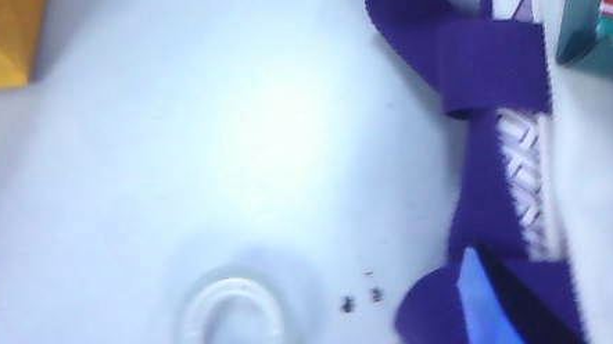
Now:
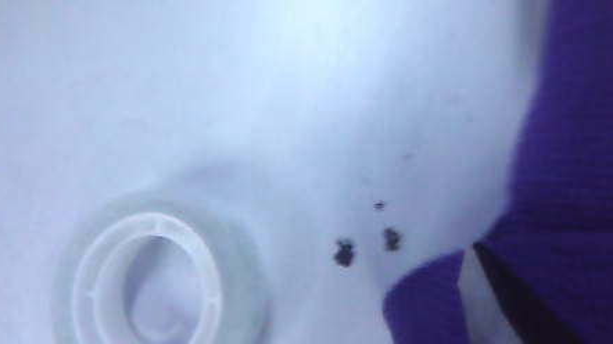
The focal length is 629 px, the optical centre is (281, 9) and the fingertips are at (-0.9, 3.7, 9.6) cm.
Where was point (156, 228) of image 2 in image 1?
[233, 289]
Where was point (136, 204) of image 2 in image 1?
[221, 274]
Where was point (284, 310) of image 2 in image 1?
[311, 342]
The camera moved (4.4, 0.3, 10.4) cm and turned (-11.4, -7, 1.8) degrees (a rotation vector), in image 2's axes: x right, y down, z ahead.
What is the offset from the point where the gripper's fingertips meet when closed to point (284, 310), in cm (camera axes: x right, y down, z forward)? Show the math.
Match in image 1: (311, 342)
Lens distortion: small
Without the rotation = (311, 342) rotated by (11.4, 7, -1.8) degrees = (392, 196)
Parallax in y = 196 - 310 = -114 px
Pixels from centre = 196 - 9 = 187 px
Depth = (focal length * move down - pixels from centre * move ahead) / parallax = (629 * 0.3 - 187 * 10.4) / (-114) = (188.7 - 1944.8) / (-114) = -1756.1 / (-114) = 15.4 cm
Right of the camera = (x - centre x) * depth / focal length = (284 - 281) * 15.4 / 629 = 0.1 cm
Down from the camera = (y - centre y) * depth / focal length = (310 - 9) * 15.4 / 629 = 7.4 cm
From the fingertips = (right, down, depth) - fingertips = (0.1, 7.4, 15.4) - (-0.9, 3.7, 9.6) = (1.0, 3.7, 5.8) cm
If I closed now, would that point be between the fingertips? no
